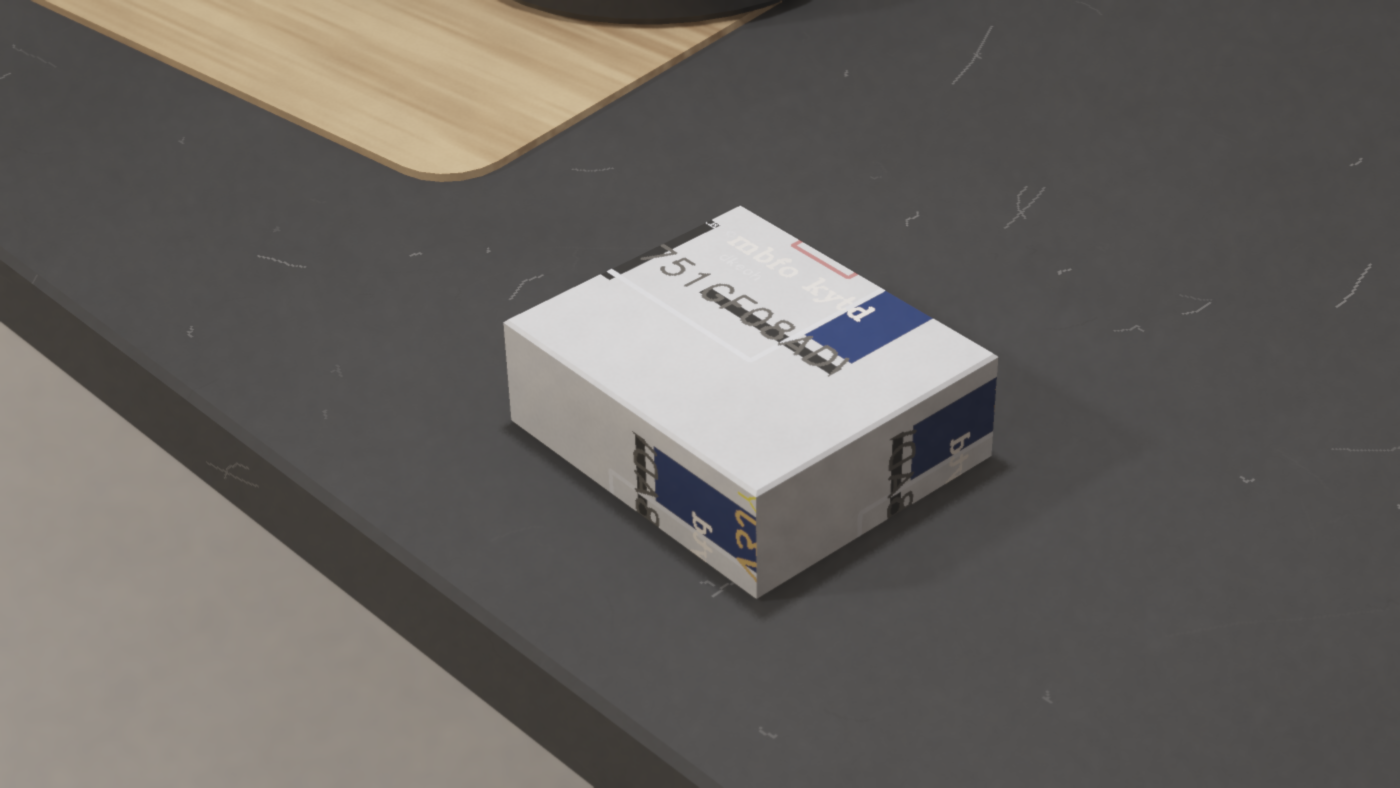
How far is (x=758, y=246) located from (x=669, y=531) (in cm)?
7.7

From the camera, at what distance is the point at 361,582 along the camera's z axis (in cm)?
52.8

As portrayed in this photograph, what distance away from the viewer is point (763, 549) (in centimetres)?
48.7

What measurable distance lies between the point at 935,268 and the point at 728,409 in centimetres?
11.1

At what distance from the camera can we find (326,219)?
2.015ft

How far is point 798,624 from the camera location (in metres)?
0.49

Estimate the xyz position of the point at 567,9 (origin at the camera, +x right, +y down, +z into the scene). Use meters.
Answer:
(-0.038, -0.111, 0.688)

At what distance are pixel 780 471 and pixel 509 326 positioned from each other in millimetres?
79

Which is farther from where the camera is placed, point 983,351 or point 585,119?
point 585,119

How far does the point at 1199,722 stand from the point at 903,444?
8.6 cm

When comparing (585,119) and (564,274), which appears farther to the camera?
(585,119)

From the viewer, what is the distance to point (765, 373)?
509 millimetres

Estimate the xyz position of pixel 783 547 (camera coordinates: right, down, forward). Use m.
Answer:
(0.017, 0.032, 0.491)

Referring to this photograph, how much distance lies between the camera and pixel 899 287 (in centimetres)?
58.5

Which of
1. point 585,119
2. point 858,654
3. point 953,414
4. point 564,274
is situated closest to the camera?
point 858,654

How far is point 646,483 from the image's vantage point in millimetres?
508

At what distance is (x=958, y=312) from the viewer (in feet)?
1.89
